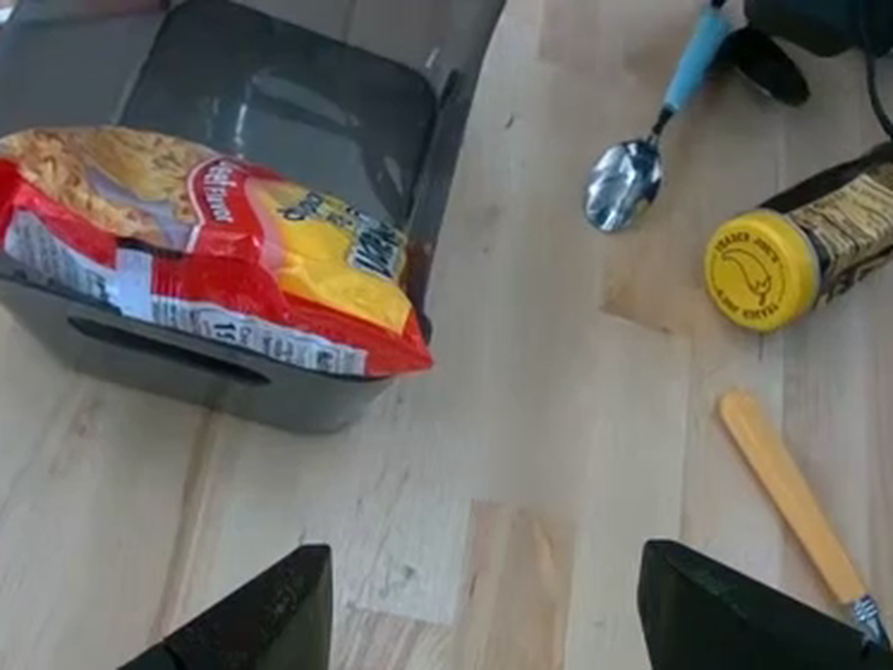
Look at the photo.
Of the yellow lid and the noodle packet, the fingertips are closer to the noodle packet.
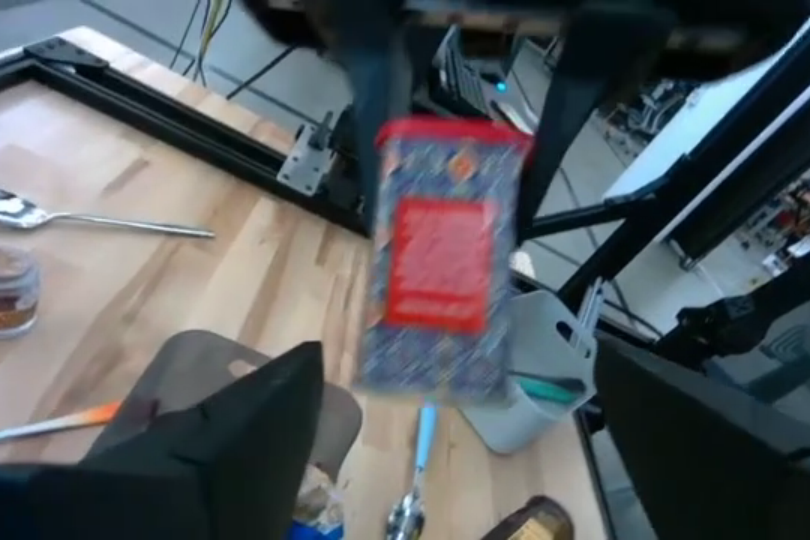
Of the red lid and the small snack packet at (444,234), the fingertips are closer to the small snack packet.
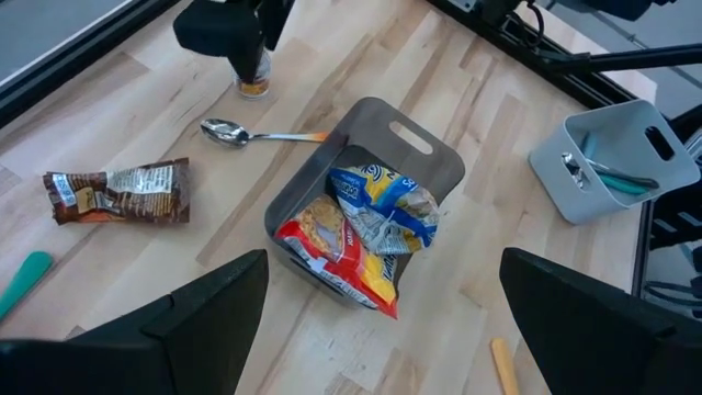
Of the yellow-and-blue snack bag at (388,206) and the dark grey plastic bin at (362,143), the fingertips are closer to the yellow-and-blue snack bag.
